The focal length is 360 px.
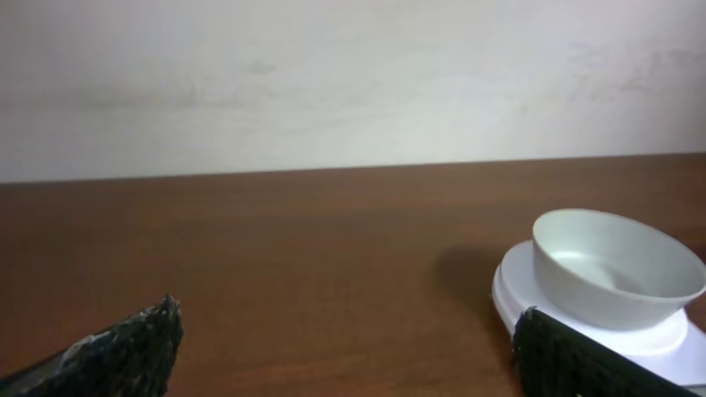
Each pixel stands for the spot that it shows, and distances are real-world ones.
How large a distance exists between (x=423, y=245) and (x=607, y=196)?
337 mm

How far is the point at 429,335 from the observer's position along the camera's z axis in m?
0.318

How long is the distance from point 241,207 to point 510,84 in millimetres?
485

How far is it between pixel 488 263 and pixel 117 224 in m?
0.475

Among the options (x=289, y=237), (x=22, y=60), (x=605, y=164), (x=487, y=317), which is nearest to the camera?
(x=487, y=317)

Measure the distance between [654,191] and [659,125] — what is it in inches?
7.68

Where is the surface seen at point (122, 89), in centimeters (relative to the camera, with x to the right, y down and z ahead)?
(-34.8, -16.5, 53.5)

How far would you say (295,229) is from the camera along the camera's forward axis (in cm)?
46.4

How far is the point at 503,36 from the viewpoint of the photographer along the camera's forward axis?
56.9 cm

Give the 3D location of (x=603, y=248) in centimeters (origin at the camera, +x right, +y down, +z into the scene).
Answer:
(23.9, 4.7, 33.9)

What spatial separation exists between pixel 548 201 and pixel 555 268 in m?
0.301

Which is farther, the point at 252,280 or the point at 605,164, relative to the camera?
the point at 605,164

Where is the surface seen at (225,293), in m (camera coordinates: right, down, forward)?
(-0.130, 0.096, 0.361)

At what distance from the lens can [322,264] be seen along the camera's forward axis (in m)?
0.406

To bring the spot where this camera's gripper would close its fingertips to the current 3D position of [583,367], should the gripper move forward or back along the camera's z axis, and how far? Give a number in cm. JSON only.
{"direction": "back", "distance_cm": 2.4}

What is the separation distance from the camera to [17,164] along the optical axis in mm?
567

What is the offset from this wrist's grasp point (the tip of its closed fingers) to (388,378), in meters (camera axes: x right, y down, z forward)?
(0.029, 0.108, 0.186)

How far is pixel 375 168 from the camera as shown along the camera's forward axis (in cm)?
64.4

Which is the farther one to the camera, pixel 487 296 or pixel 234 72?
pixel 234 72

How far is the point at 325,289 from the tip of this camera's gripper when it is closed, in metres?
0.282

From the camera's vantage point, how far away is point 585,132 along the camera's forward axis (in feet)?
2.194

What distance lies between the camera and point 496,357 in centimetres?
29.8

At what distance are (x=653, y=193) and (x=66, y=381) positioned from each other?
0.732 m

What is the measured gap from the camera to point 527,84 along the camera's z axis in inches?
24.04

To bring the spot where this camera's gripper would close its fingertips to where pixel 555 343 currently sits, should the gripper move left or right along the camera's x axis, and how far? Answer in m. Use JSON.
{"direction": "right", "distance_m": 0.047}

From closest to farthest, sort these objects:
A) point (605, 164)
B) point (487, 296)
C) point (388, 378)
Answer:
point (388, 378) → point (487, 296) → point (605, 164)

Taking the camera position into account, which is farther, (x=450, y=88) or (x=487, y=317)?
(x=450, y=88)
